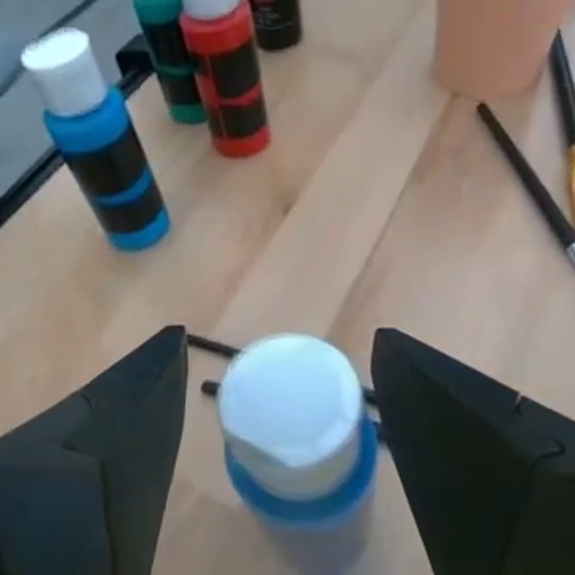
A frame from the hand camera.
- Which object is closer to the gripper's fingertips in 3D space, the white-capped blue bottle at (88,120) or the black bottle at (286,32)?
- the white-capped blue bottle
- which one's closer to the fingertips, the white cap at (59,63) or the green bottle at (173,63)?
- the white cap
